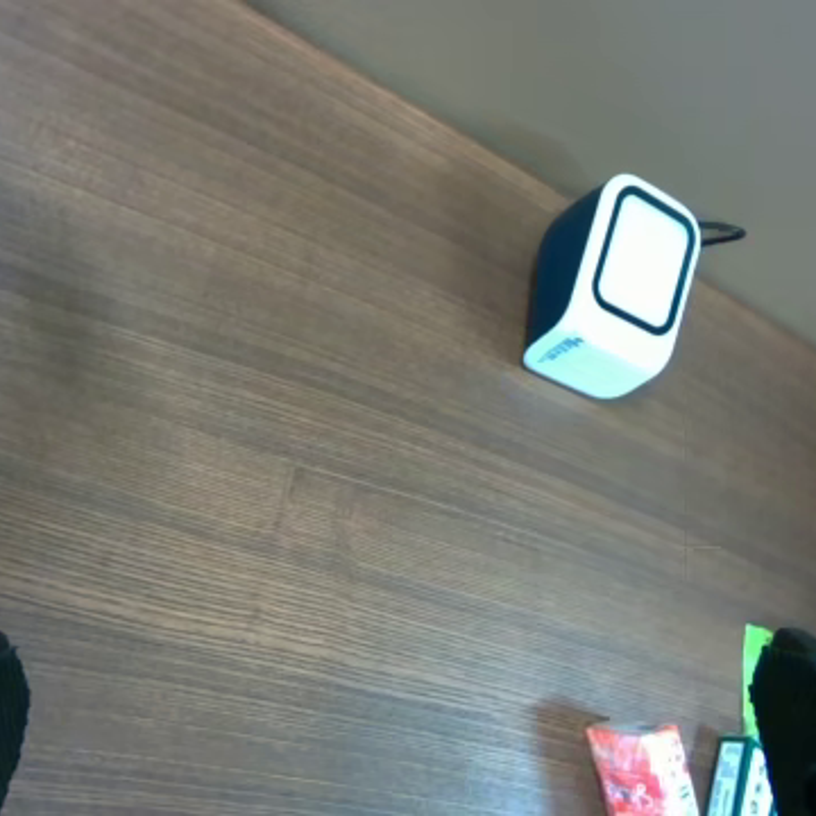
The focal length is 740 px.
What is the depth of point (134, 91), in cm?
41.2
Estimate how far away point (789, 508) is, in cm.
60.0
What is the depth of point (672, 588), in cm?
50.8
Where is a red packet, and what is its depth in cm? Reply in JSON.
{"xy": [642, 767], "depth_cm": 40.0}
